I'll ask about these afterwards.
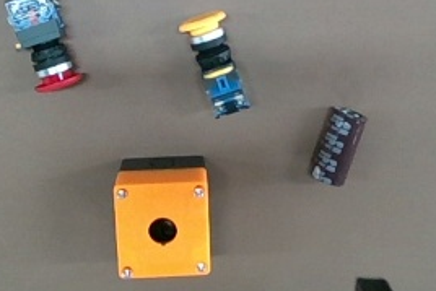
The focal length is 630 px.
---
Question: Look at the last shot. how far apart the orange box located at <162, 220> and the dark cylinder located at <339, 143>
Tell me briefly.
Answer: 6.2 in

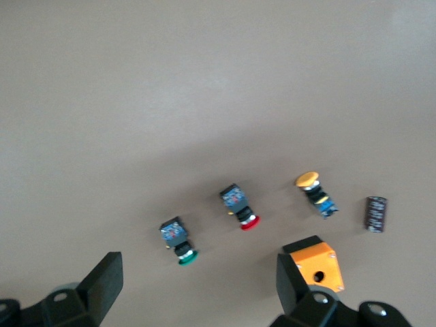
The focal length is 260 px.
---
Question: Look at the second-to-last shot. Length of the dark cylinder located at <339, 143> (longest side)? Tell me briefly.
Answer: About 2.6 in, I think.

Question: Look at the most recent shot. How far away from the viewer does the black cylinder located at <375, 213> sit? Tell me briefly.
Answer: I'd estimate 18.8 in.

